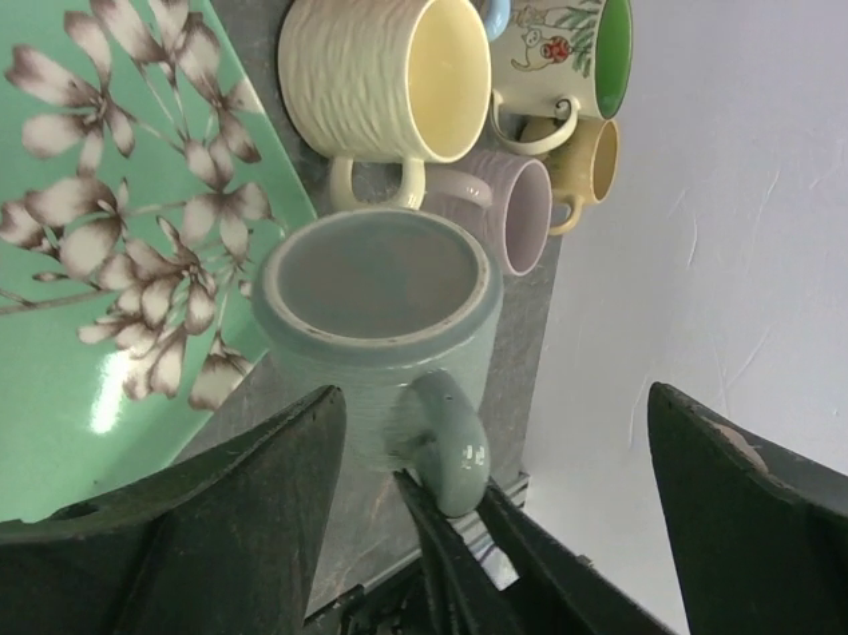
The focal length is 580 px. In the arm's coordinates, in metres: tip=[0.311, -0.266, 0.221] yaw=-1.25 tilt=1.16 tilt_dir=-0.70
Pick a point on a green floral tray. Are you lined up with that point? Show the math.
Green floral tray: at (115, 193)
Going straight down, the gripper lands at: (47, 286)
Error right in the image: about 0.035 m
Error up in the image: about 0.033 m
Image right, in the arm's axes = (cos(yaw), sin(yaw)) = (cos(-1.25), sin(-1.25)) = (0.315, -0.949)
Image up, in the arm's axes = (-sin(yaw), cos(yaw)) = (0.949, 0.315)
Move = error right * image right + error up * image up = 0.035 * (0.315, -0.949) + 0.033 * (0.949, 0.315) = (0.042, -0.023) m
Goal = tip + move = (0.311, -0.266) + (0.042, -0.023) = (0.353, -0.289) m
Length of the move = sqrt(0.042^2 + (-0.023)^2) = 0.048 m
Lined up (within 0.02 m)? 0.048 >= 0.02, so no
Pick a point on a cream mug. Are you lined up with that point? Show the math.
Cream mug: at (565, 46)
Going straight down, the gripper lands at: (47, 286)
Error right in the image: about 0.349 m
Error up in the image: about 0.105 m
Image right, in the arm's axes = (cos(yaw), sin(yaw)) = (cos(-1.25), sin(-1.25)) = (0.315, -0.949)
Image up, in the arm's axes = (-sin(yaw), cos(yaw)) = (0.949, 0.315)
Move = error right * image right + error up * image up = 0.349 * (0.315, -0.949) + 0.105 * (0.949, 0.315) = (0.210, -0.298) m
Goal = tip + move = (0.311, -0.266) + (0.210, -0.298) = (0.521, -0.564) m
Length of the move = sqrt(0.210^2 + (-0.298)^2) = 0.365 m
Lined up (within 0.02 m)? 0.365 >= 0.02, so no
